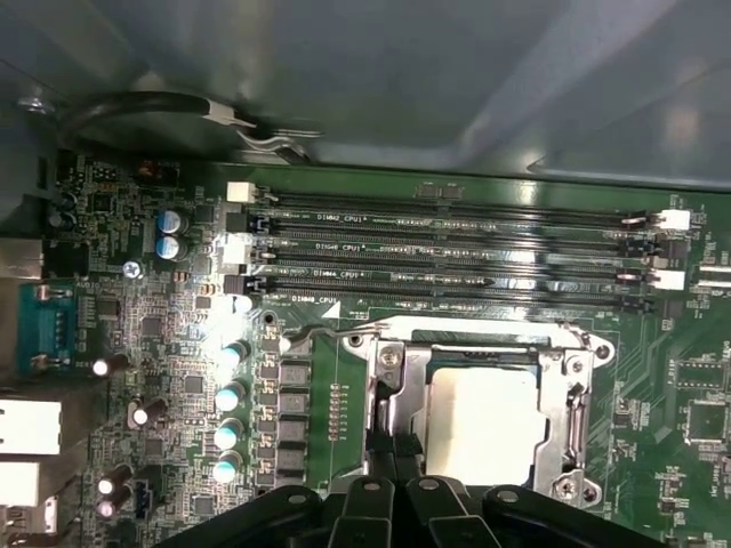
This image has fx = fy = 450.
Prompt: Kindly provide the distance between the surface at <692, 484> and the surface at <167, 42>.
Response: 9.1 inches

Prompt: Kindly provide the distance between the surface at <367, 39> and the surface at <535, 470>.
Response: 6.2 inches

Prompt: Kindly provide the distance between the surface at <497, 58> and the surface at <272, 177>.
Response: 4.0 inches

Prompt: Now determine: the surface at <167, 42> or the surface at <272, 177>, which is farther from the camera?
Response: the surface at <272, 177>

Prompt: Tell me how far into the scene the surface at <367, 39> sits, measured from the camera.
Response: 3.2 inches

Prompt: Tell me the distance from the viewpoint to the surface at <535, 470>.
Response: 6.6 inches

